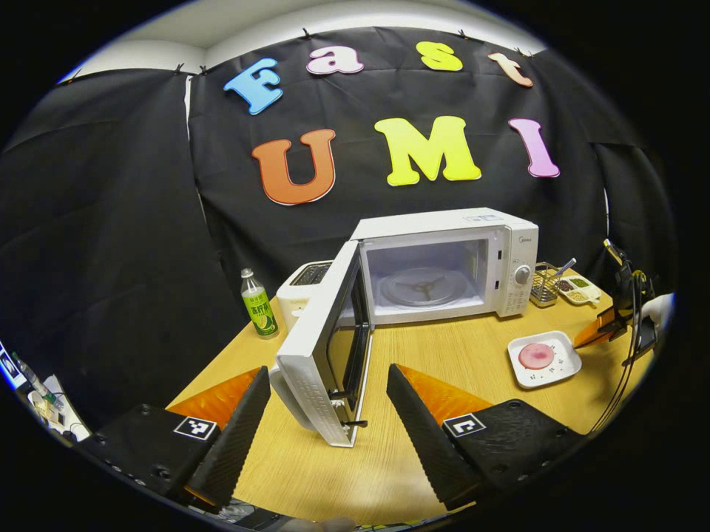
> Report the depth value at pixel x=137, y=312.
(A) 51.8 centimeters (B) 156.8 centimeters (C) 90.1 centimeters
A
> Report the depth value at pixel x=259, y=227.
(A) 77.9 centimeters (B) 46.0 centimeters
A
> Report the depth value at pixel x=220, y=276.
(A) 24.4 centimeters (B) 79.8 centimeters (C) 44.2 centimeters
B
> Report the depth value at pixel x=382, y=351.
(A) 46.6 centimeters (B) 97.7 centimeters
A
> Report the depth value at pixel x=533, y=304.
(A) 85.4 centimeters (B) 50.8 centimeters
B
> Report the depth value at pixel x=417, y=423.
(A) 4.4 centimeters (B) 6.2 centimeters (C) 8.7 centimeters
C
